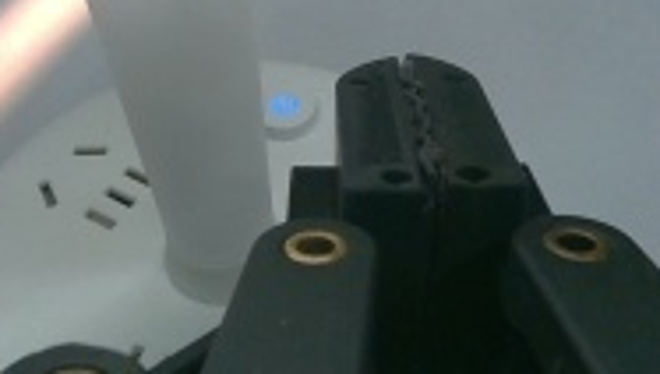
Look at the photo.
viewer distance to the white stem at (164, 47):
10.2cm
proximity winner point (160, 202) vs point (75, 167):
point (160, 202)
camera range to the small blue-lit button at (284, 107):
17.7cm
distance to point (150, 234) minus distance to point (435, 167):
7.6cm
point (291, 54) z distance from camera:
23.0cm
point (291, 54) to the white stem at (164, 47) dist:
13.0cm
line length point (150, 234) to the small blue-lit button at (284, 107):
4.3cm
